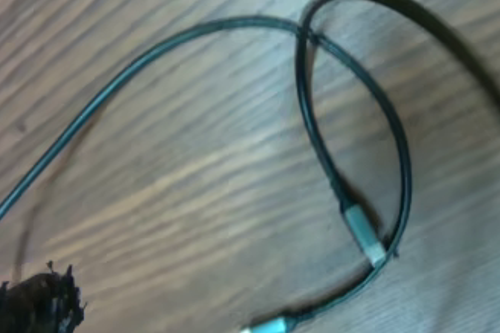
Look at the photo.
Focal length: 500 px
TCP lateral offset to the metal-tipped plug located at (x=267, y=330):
0.029 m left
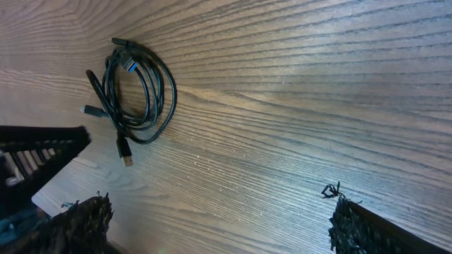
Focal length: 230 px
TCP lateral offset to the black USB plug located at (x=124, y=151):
0.130 m left
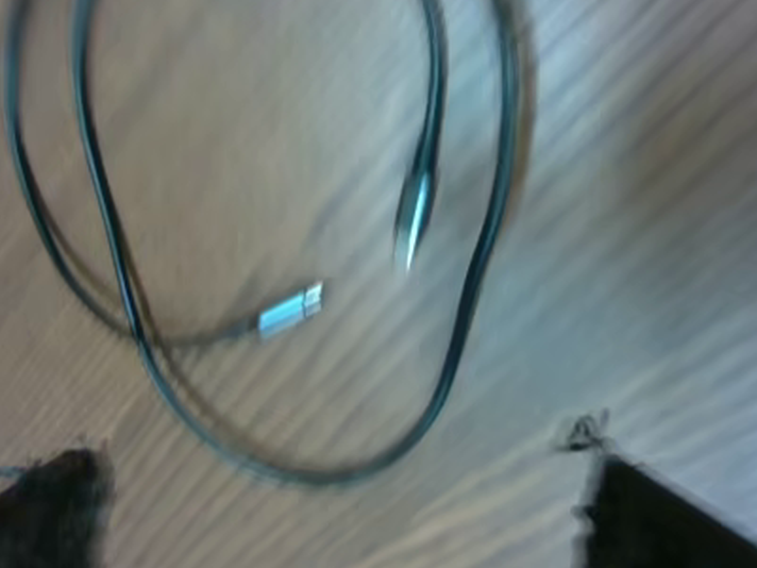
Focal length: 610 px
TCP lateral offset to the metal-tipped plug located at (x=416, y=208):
0.022 m right
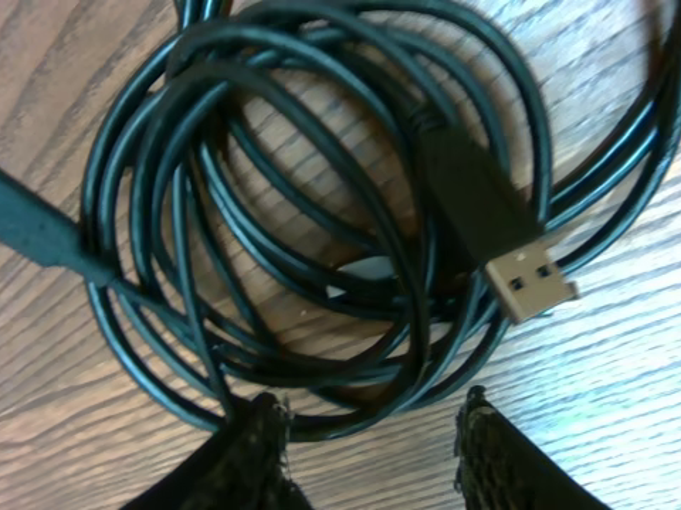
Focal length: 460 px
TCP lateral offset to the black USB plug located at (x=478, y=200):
0.021 m right
